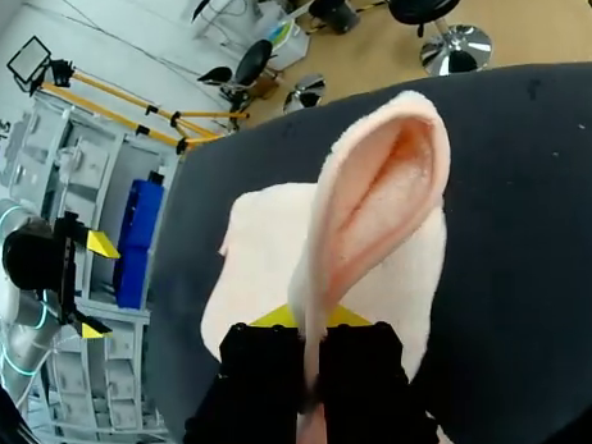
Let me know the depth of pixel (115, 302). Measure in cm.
168.6 cm.
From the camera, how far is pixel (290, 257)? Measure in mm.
Pixel (290, 257) sits about 261 mm away.
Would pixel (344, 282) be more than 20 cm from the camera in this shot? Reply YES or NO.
NO
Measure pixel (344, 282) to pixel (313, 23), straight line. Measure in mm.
Roughly 2311 mm.
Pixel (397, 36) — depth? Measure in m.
It's 1.129 m away.
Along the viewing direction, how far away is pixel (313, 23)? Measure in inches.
It's roughly 68.8 in from the lens.
